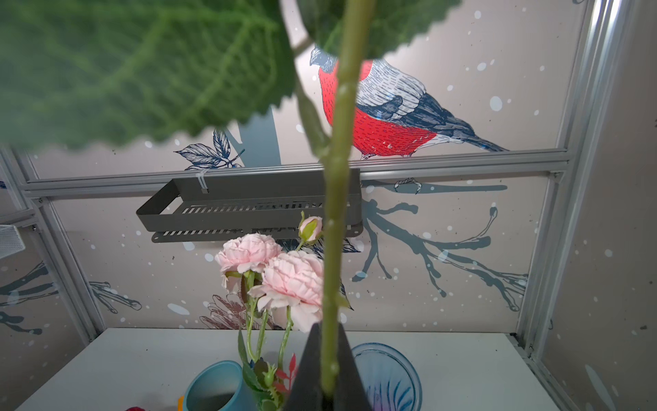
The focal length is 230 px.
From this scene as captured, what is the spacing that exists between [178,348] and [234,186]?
450mm

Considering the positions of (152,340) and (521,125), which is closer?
(521,125)

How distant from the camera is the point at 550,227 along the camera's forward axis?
48.4 centimetres

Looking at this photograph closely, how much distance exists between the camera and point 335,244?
0.061m

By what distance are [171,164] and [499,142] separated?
0.728 m

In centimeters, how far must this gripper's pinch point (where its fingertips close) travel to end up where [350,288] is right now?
54.6

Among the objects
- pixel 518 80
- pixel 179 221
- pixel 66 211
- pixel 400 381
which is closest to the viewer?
pixel 400 381

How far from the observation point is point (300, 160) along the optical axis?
0.526 m

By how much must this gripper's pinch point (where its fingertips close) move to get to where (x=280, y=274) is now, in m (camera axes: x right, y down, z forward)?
(-0.035, 0.002, 0.084)

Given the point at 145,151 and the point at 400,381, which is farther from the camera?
the point at 145,151

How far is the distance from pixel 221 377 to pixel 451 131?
560 mm

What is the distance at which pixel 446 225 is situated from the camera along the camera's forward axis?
0.534m

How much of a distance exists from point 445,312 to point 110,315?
0.970 m

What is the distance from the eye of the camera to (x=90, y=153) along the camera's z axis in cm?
55.3

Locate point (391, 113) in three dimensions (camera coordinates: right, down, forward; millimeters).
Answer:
(134, -171, 479)

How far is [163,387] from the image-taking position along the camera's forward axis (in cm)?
51.4

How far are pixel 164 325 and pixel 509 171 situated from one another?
37.82 inches

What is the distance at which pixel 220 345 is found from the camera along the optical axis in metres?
0.604

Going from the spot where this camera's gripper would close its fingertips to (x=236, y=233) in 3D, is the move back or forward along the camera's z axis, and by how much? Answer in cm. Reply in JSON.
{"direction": "forward", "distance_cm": 31.8}

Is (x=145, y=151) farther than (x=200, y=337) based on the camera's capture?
No

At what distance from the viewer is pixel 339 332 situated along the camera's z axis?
0.276 feet

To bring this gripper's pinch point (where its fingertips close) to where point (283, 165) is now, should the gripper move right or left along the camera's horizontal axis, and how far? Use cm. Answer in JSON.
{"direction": "left", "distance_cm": 9.2}

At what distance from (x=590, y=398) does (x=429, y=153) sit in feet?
1.743

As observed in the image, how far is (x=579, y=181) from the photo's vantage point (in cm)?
43.3

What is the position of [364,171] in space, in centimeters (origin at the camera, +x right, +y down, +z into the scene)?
(7.5, -5.8, 47.2)

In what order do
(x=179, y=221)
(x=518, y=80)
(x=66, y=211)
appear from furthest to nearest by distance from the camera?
(x=66, y=211), (x=518, y=80), (x=179, y=221)

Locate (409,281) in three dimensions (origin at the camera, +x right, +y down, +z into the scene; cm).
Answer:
(20.9, 19.0, 58.8)
